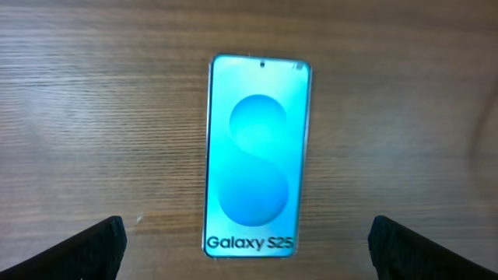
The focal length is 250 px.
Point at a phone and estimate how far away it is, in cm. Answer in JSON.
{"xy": [258, 102], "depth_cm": 17.7}
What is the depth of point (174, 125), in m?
0.18
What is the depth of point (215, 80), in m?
0.17
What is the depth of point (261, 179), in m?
0.18
